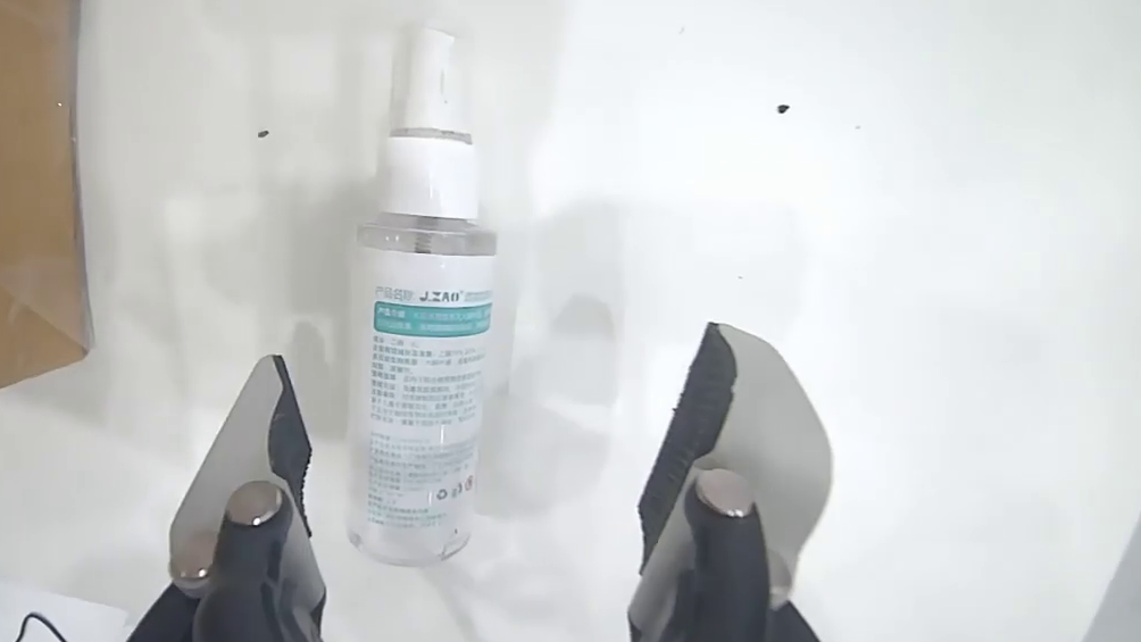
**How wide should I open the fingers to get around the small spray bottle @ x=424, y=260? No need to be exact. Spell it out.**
thirty-eight millimetres

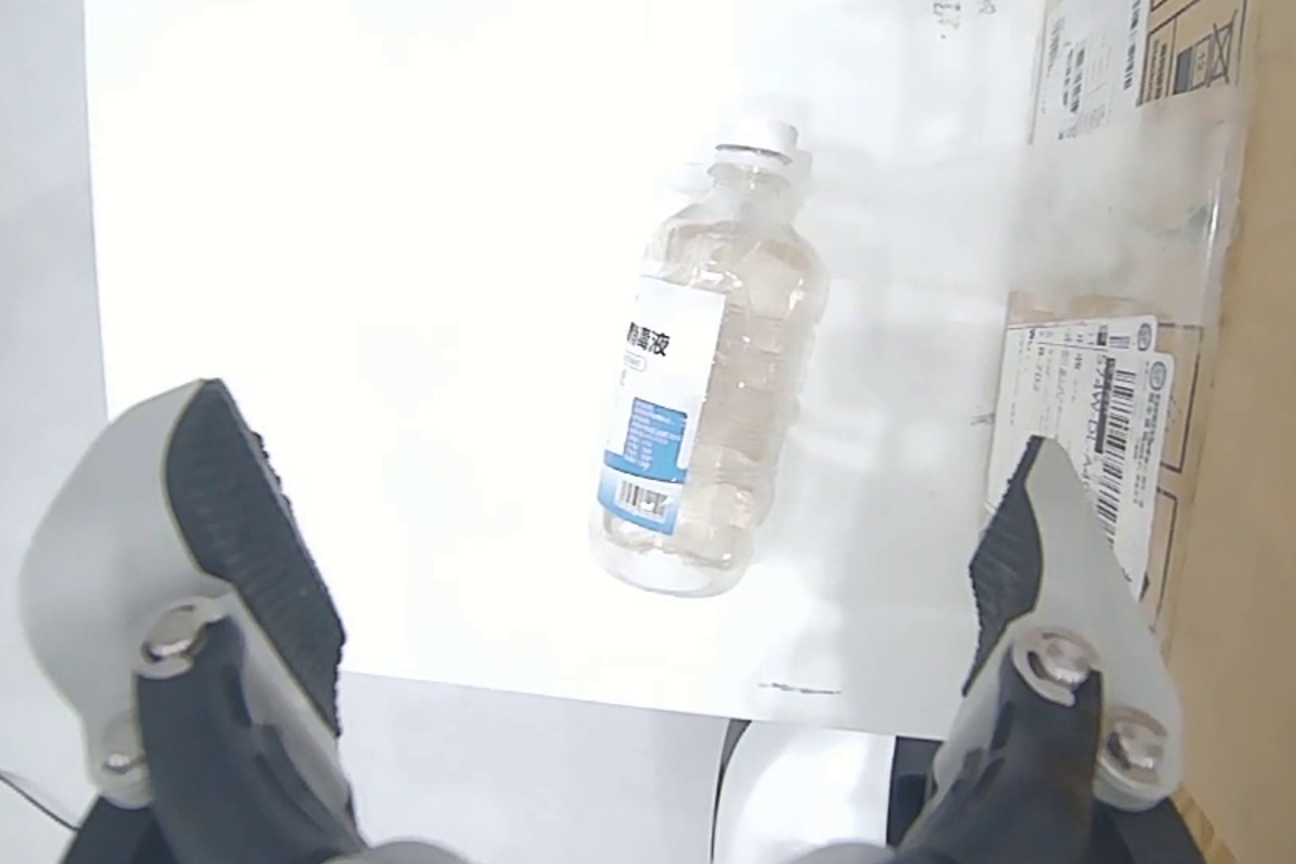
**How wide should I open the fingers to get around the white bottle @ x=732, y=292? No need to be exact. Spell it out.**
seventy-two millimetres

